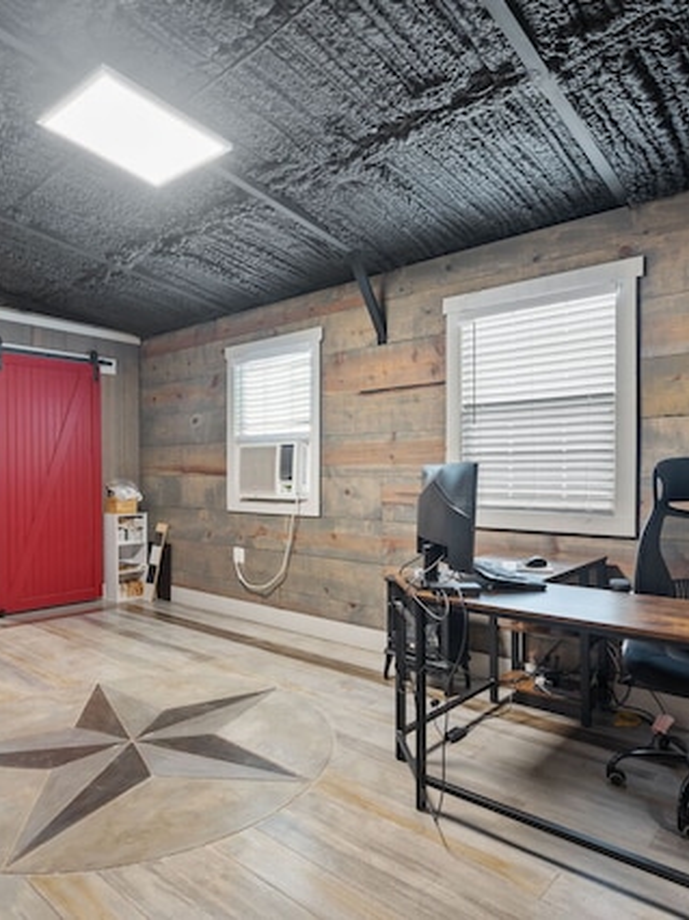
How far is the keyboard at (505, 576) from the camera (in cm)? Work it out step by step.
Endpoints: (473, 562), (545, 589)
Actual size ≈ 28.5 cm
Size in pixels = √((545 − 473)² + (589 − 562)²) = 77 px
Focal length ≈ 600 px
Depth = focal length × actual size ÷ size in pixels = 600 × 28.5 ÷ 77 = 222.1 cm
